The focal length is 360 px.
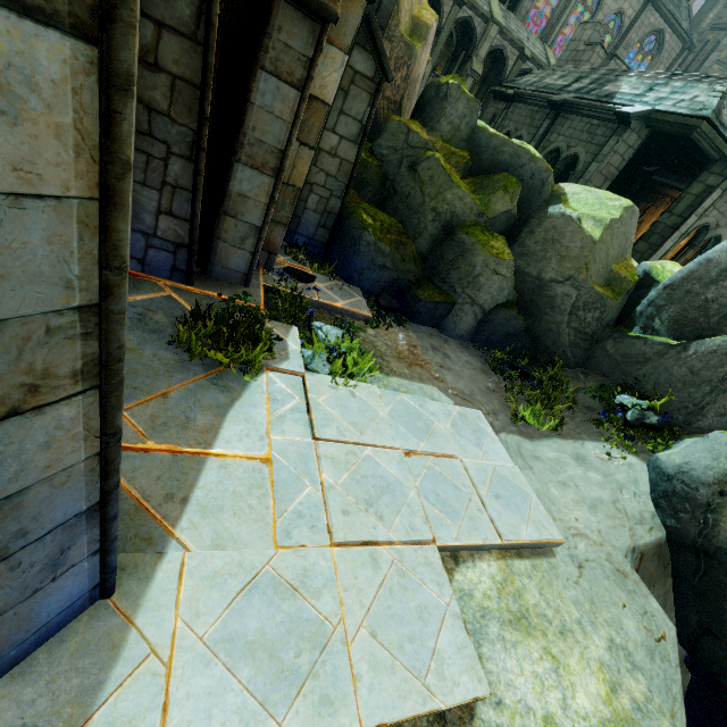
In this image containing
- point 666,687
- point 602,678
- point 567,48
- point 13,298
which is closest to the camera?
point 13,298

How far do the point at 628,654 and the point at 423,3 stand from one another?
14.2 m

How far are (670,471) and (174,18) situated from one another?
28.0 ft

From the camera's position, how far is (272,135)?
4793 millimetres

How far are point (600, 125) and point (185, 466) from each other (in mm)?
17223

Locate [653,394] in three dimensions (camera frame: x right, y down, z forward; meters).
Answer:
(5.50, 0.59, 6.89)

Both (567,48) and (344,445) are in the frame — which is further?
(567,48)

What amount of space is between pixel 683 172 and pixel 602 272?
805 inches

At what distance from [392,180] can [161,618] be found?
9395mm

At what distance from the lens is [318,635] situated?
8.44 feet

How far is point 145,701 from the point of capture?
197cm

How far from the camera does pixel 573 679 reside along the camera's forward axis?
344 cm

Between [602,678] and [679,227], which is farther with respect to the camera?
[679,227]

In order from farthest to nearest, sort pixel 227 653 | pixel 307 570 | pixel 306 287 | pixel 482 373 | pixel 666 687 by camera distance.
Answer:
pixel 482 373 > pixel 306 287 > pixel 666 687 > pixel 307 570 > pixel 227 653

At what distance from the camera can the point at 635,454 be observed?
20.9 ft

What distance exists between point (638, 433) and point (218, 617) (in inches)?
284

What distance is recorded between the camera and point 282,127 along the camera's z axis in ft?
15.7

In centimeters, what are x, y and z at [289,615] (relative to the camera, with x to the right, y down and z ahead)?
(-53, 179, 259)

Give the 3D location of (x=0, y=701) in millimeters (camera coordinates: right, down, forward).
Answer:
(-1756, 1635, 1759)

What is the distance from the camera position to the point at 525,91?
1670 cm

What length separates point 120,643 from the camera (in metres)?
2.10

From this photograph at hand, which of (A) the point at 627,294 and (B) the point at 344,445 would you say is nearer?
(B) the point at 344,445

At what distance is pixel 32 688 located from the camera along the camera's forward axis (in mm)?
1830
